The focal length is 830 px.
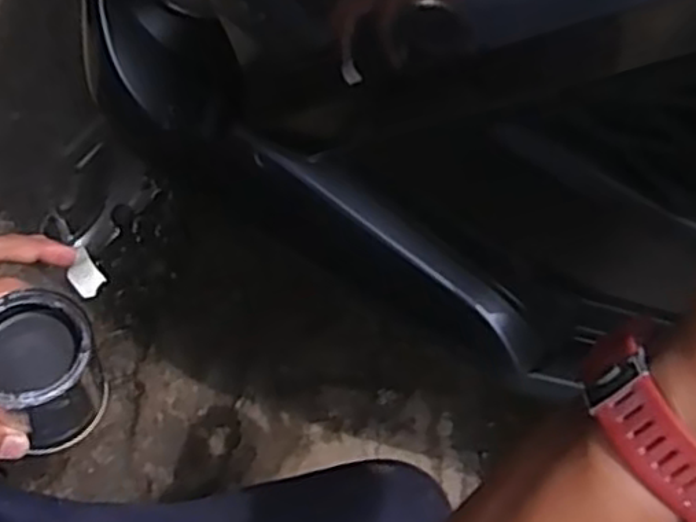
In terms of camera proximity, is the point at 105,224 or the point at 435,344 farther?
the point at 105,224

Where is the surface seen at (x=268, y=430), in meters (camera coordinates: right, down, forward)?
(-0.088, 0.186, 0.914)

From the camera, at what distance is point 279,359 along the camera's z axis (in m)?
0.952

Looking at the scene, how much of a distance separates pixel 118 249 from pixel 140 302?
84 mm

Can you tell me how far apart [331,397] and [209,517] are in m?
0.379

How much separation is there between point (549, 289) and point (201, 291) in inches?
21.49

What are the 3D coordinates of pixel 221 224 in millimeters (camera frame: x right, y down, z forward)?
(-158, -46, 1035)

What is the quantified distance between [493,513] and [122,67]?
1.519 ft

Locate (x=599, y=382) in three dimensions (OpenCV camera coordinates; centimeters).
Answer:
(7.8, 3.8, 25.8)

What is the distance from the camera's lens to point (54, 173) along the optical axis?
1.109 m

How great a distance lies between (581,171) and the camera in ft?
1.411

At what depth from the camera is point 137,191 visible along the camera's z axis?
1.069m

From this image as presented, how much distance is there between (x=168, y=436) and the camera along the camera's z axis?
3.010 ft

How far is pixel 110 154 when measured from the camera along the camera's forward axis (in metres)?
1.108

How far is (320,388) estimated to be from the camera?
92.9 centimetres

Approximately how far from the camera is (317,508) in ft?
1.834

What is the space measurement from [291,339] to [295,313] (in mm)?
32

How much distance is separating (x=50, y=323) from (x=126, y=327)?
0.490 meters

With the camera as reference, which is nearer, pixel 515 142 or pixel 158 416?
pixel 515 142

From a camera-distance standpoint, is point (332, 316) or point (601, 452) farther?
point (332, 316)

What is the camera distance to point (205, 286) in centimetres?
100.5

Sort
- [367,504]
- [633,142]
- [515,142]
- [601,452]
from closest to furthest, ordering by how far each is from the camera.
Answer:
[601,452] < [633,142] < [515,142] < [367,504]

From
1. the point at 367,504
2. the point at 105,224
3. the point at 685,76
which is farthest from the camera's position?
the point at 105,224
